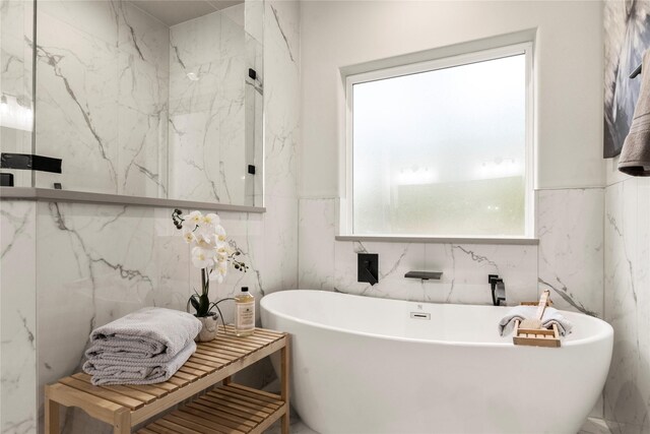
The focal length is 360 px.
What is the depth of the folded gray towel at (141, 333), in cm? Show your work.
Opposite edges: (94, 329), (197, 336)
Actual size ≈ 31.1 cm
Size in the image = √((197 − 94)² + (336 − 329)²) = 103 px
Depth = focal length × actual size ÷ size in the image = 360 × 31.1 ÷ 103 = 108.7 cm
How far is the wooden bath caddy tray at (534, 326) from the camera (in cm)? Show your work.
Opposite edges: (541, 297), (541, 346)
Actual size ≈ 18.2 cm
Size in the image = 346 − 297 = 49 px
Depth = focal length × actual size ÷ size in the image = 360 × 18.2 ÷ 49 = 133.7 cm
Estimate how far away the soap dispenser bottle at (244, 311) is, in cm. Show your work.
Opposite edges: (244, 286), (244, 335)
Actual size ≈ 21.8 cm
Size in the image = 335 − 286 = 49 px
Depth = focal length × actual size ÷ size in the image = 360 × 21.8 ÷ 49 = 160.2 cm
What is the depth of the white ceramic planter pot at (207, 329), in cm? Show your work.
Opposite edges: (207, 315), (207, 342)
Actual size ≈ 10.7 cm
Size in the image = 342 − 315 = 27 px
Depth = focal length × actual size ÷ size in the image = 360 × 10.7 ÷ 27 = 142.7 cm
